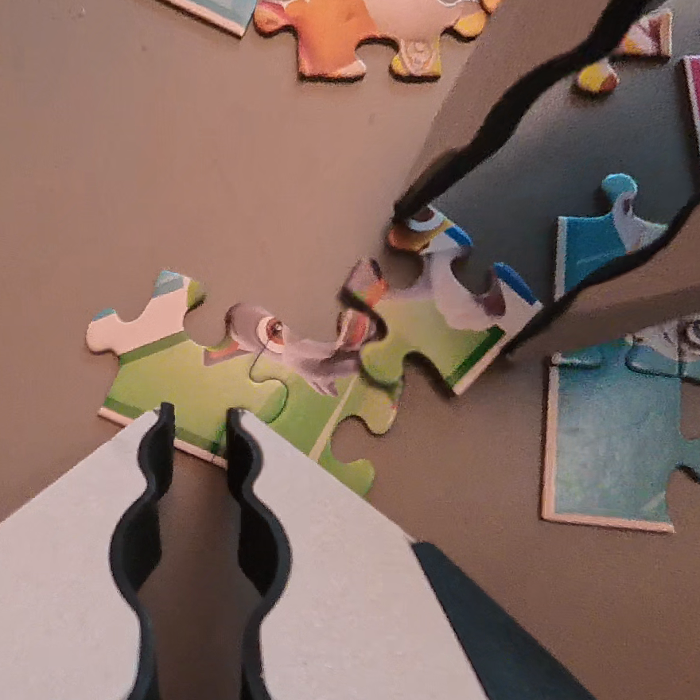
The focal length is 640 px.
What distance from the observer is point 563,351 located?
180 millimetres

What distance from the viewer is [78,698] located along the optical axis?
0.060 m

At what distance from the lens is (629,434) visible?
178mm

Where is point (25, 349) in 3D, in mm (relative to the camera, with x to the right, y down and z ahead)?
(-78, 0, 145)

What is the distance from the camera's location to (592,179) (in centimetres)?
19.6

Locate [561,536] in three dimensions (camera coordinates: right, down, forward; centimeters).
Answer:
(5.0, 4.8, 16.7)

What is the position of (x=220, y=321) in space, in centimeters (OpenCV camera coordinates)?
(-3.3, -0.6, 16.0)

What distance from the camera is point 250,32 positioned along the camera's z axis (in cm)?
18.5

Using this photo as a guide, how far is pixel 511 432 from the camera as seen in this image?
171 millimetres

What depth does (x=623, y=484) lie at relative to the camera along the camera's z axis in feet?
0.569

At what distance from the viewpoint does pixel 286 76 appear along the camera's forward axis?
0.601 feet

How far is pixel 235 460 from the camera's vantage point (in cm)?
12.2
